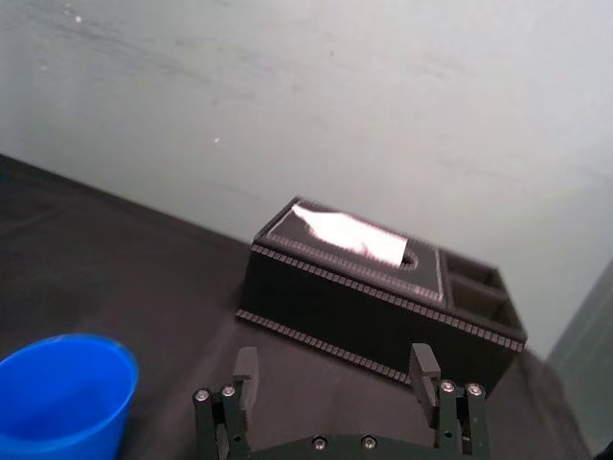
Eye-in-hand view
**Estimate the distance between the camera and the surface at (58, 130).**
82.5 centimeters.

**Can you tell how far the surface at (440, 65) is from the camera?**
59.9 centimeters.

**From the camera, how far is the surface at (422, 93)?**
62.0 centimeters.

